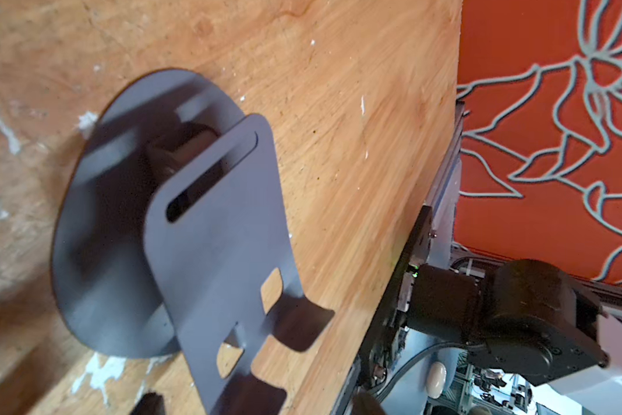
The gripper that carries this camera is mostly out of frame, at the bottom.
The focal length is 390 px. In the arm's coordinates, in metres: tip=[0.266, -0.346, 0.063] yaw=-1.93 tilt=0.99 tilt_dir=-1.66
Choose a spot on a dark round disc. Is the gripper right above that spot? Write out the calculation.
Dark round disc: at (107, 294)
Spot straight below the gripper: (138, 347)
Error right in the picture ~ -0.009 m
Error up in the picture ~ 0.020 m
Picture right, in the arm's axes = (cos(yaw), sin(yaw)) = (cos(-1.93), sin(-1.93)) = (-0.352, -0.936)
Picture up, in the arm's axes = (-sin(yaw), cos(yaw)) = (0.936, -0.352)
Move = error right * picture right + error up * picture up = -0.009 * (-0.352, -0.936) + 0.020 * (0.936, -0.352) = (0.022, 0.001) m
New position = tip + move = (0.266, -0.346) + (0.022, 0.001) = (0.288, -0.345) m
Distance to move = sqrt(0.022**2 + 0.001**2) = 0.022 m
Lined up (within 0.02 m)? 0.022 >= 0.02, so no
